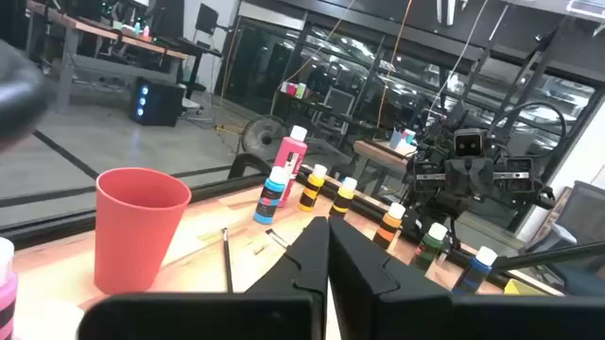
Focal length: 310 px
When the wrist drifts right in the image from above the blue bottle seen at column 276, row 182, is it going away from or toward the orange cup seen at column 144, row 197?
away from
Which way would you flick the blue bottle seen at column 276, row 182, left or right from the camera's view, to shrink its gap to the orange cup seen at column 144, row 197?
left
